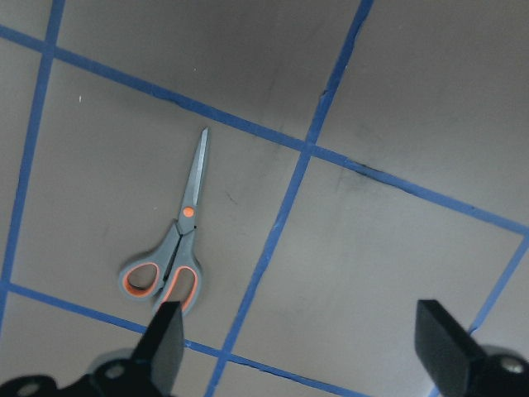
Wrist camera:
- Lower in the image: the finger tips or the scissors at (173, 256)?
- the finger tips
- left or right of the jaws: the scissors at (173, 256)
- left
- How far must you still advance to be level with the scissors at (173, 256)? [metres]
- 0.213 meters
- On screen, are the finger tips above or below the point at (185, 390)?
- above
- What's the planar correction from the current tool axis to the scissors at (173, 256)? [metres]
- left: 0.103 meters and down: 0.021 meters
